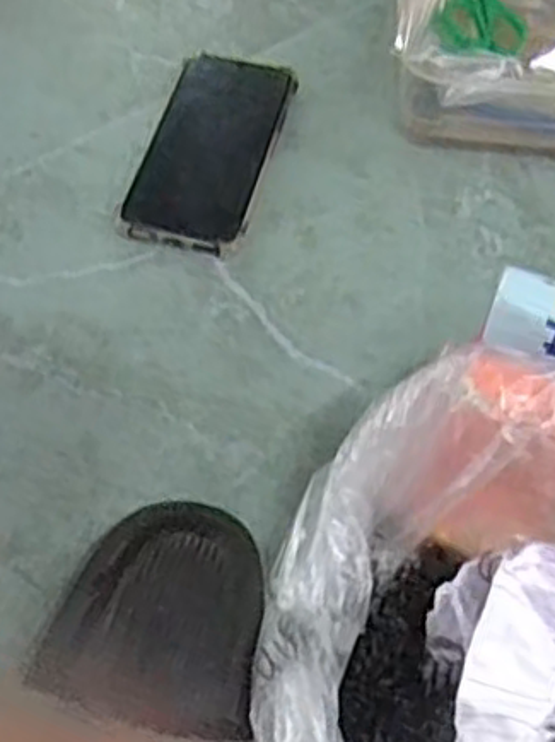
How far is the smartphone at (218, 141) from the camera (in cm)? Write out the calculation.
Edge pixels: (244, 60), (172, 245)
Real span across the view ≈ 13.1 cm
Span in the image = sqrt((244 - 172)^2 + (245 - 60)^2) = 199 px
Focal length ≈ 980 px
Distance from the camera = focal length * real span / span in the image = 980 * 13.1 / 199 = 64.5 cm
